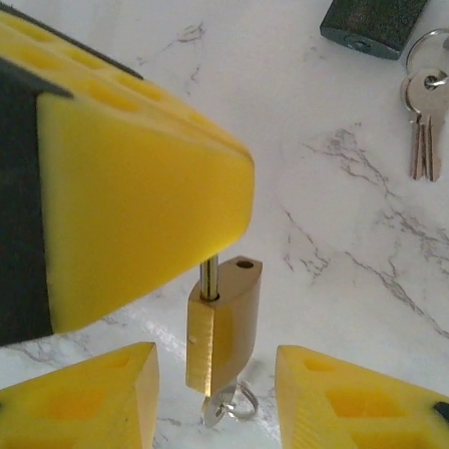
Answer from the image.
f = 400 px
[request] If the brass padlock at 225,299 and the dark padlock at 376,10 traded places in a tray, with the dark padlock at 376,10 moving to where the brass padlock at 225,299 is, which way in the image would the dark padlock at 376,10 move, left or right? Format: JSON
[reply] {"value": "left"}
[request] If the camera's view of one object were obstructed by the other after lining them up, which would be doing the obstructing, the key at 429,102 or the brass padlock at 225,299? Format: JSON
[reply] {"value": "the brass padlock"}
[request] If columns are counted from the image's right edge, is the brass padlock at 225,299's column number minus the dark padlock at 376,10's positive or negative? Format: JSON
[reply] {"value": "positive"}
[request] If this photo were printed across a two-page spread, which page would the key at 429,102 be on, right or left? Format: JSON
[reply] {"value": "right"}
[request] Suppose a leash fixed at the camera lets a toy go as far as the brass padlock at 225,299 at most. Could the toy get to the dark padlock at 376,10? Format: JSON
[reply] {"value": "no"}
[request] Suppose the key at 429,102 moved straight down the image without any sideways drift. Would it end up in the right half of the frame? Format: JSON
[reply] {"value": "yes"}
